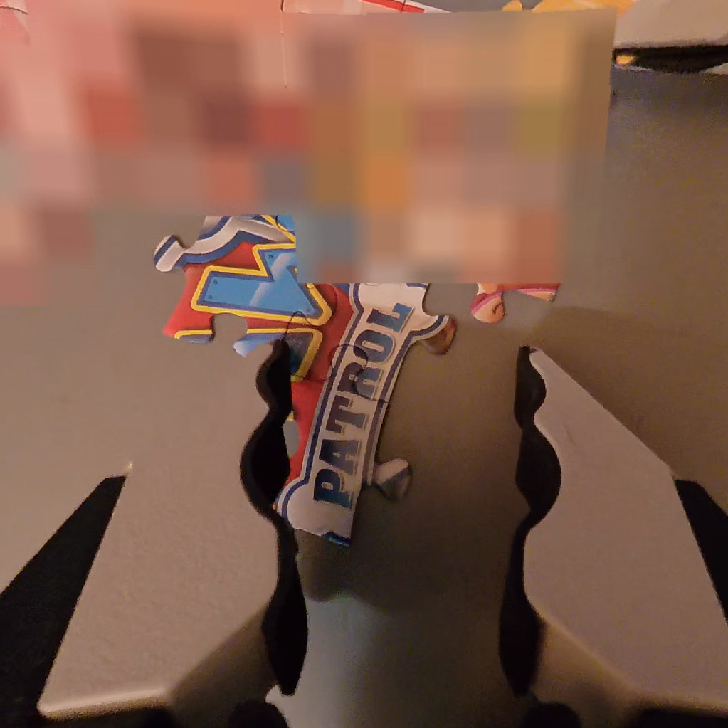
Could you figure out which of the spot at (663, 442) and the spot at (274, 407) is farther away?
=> The spot at (663, 442).
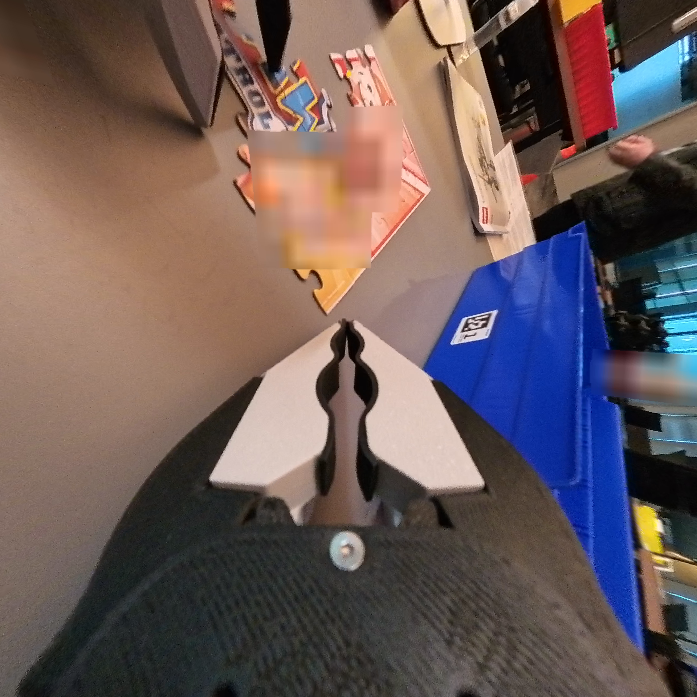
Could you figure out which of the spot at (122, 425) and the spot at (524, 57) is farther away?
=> The spot at (524, 57).
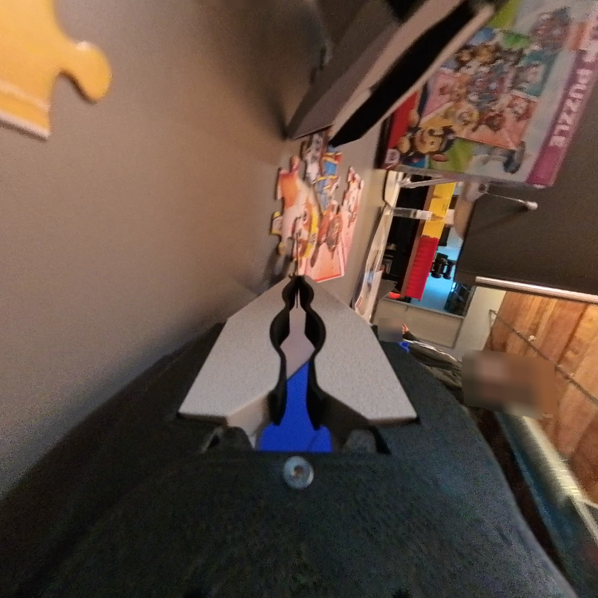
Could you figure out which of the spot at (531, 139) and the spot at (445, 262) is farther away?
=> The spot at (445, 262).
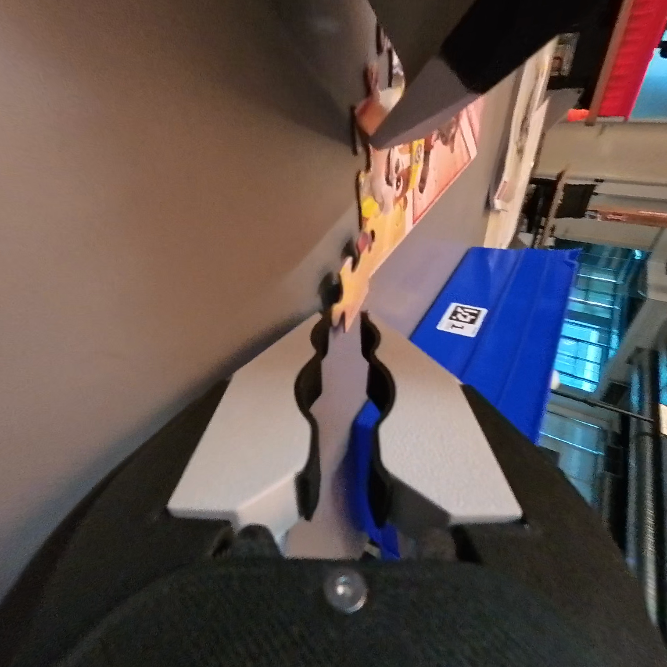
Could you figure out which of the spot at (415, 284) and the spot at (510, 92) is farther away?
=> The spot at (510, 92).
